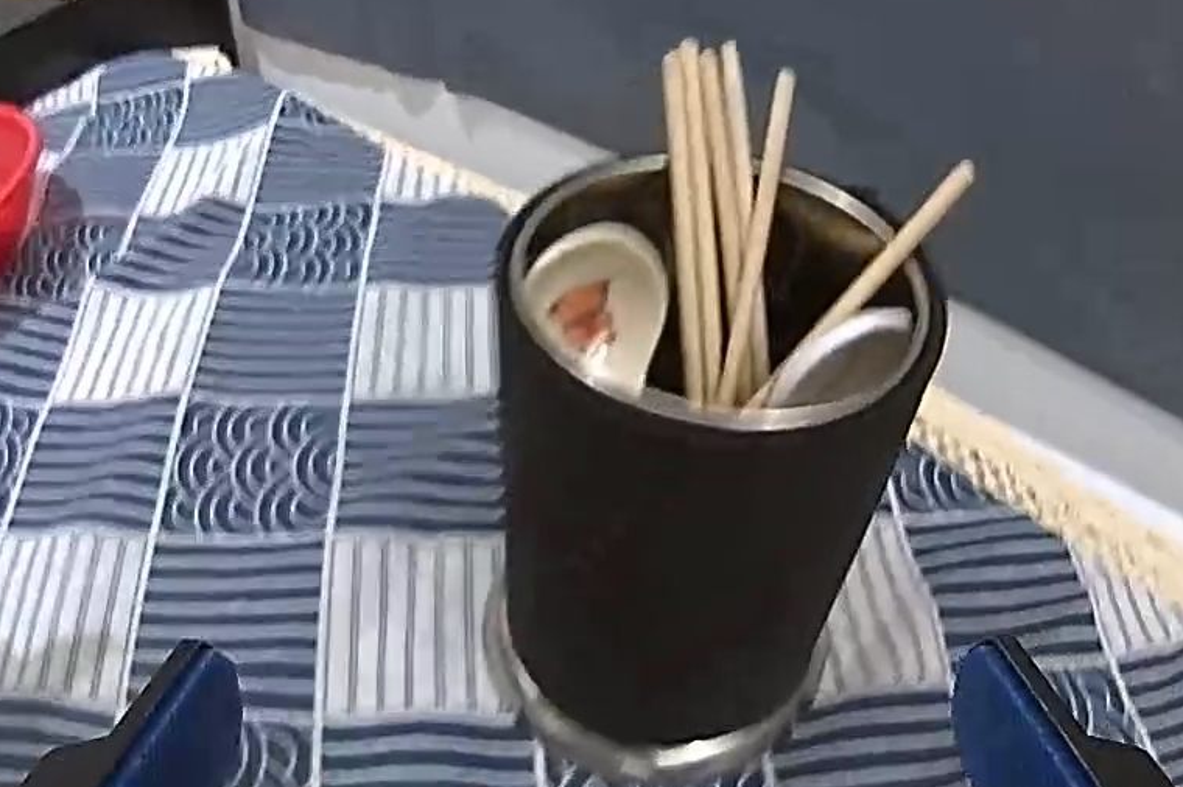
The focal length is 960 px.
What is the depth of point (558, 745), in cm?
29.7
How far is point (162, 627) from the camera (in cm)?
32.2
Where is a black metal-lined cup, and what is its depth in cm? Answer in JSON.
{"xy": [685, 545], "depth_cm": 21.1}
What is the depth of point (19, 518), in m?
0.352
